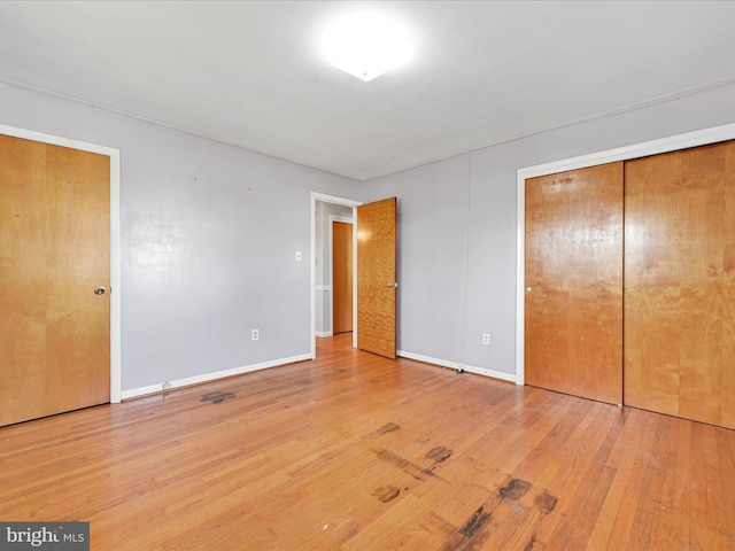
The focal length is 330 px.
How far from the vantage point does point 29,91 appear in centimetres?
244

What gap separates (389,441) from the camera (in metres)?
2.20

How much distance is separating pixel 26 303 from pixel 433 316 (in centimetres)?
369

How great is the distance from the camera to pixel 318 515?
60.0 inches

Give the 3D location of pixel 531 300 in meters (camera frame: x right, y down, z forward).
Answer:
(1.61, 0.24, 3.26)

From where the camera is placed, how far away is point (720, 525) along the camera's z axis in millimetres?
1461

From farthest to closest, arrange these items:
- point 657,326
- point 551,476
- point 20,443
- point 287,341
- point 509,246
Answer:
point 287,341 > point 509,246 > point 657,326 > point 20,443 > point 551,476

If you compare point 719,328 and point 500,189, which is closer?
point 719,328

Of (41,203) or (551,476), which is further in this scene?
(41,203)

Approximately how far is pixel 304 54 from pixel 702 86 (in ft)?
9.14

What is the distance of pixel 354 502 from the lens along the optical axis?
63.7 inches

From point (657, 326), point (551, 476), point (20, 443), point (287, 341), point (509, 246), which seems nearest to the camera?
point (551, 476)

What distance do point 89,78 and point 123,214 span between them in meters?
1.01

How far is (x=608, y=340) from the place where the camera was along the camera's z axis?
285 centimetres

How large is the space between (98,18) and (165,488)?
2496 millimetres

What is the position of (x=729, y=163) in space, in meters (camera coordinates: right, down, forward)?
(2.57, -0.80, 2.36)

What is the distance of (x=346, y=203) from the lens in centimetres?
470

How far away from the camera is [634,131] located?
2695 mm

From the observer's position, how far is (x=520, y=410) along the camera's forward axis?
8.88 feet

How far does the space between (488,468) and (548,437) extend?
2.13 feet

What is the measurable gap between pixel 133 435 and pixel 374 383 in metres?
1.99

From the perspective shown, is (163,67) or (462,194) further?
(462,194)

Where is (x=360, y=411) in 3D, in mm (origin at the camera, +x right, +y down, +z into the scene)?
(-60, 1097, 2676)
